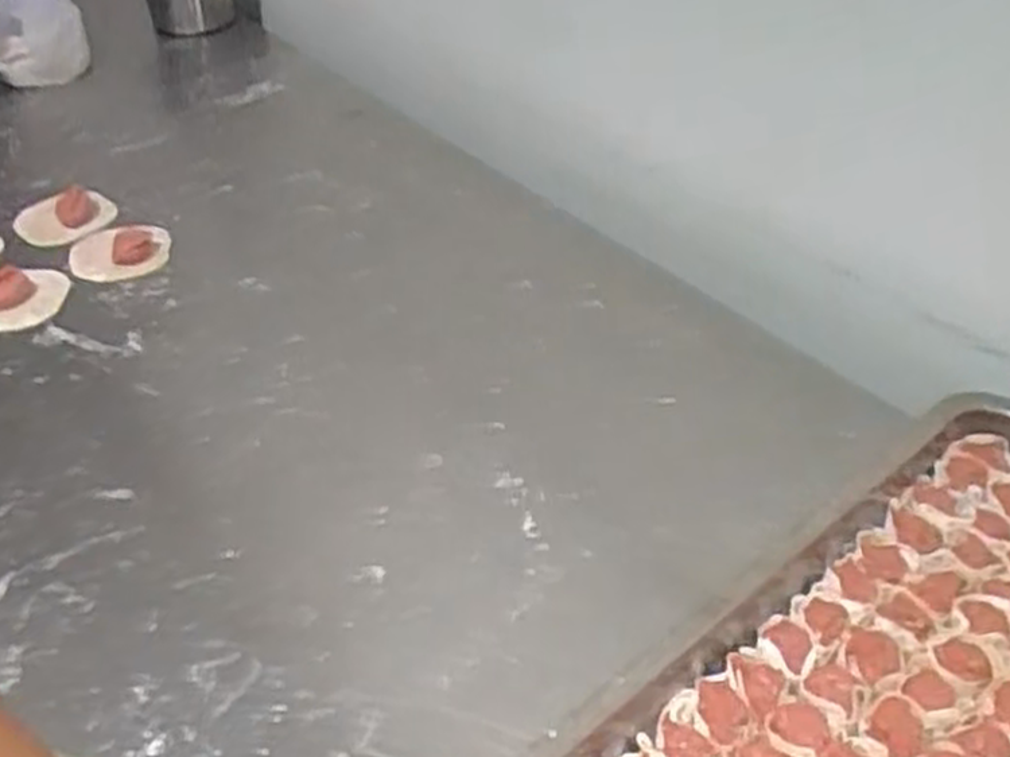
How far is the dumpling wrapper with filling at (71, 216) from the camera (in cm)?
92.0
